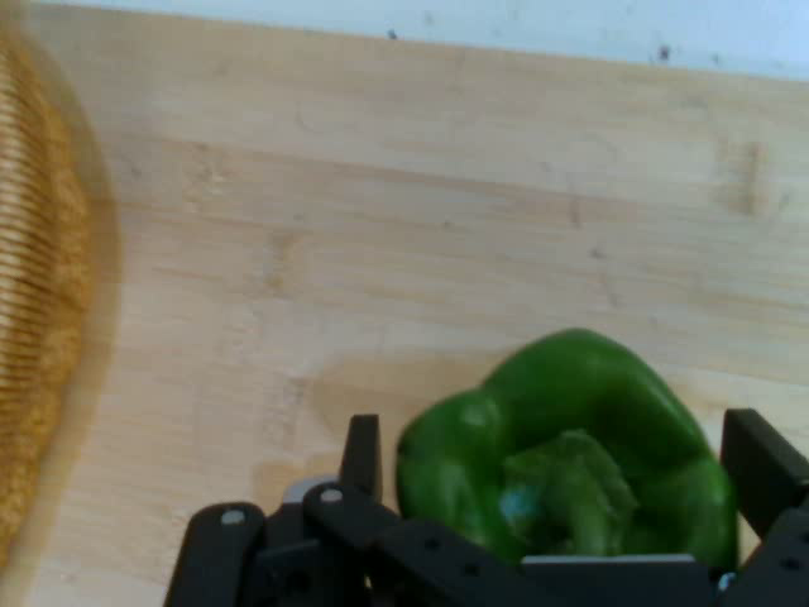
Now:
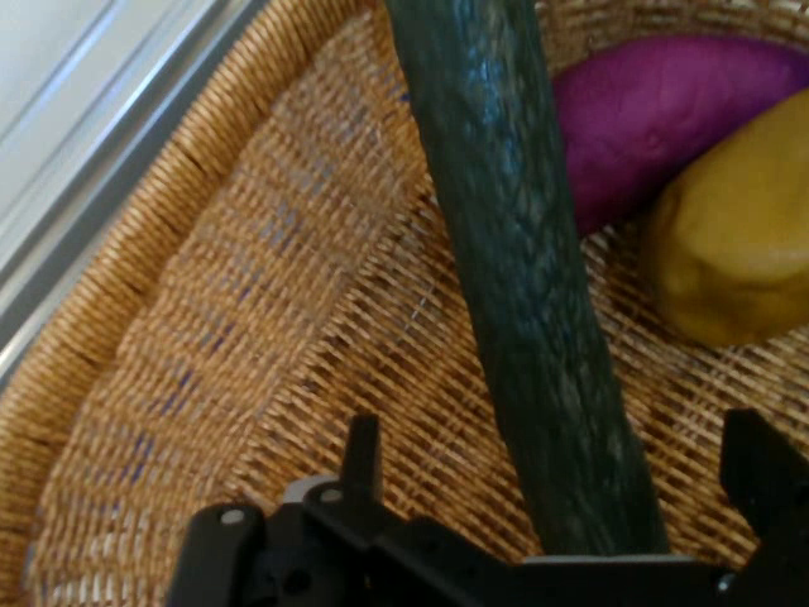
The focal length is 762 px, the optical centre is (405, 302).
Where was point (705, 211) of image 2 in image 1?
out of view
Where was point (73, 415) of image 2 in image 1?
out of view
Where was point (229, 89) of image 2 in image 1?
out of view
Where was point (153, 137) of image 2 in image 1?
out of view
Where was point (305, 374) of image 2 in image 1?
out of view
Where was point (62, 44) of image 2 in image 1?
out of view
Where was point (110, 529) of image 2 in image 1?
out of view
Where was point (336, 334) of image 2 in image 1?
out of view
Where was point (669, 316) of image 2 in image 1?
out of view
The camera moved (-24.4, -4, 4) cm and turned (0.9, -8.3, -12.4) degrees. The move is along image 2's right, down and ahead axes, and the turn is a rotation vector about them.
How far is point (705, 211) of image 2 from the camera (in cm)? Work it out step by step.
Same point in image 1: out of view, so can't triangulate
Depth by eye ≈ 21.0 cm
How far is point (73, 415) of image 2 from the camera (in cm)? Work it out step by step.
Same point in image 1: out of view, so can't triangulate
Depth by eye ≈ 23.3 cm
